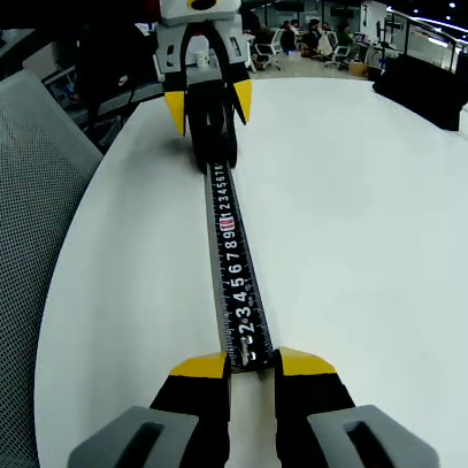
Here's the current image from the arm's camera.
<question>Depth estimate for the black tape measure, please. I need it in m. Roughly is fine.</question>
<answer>0.12 m</answer>
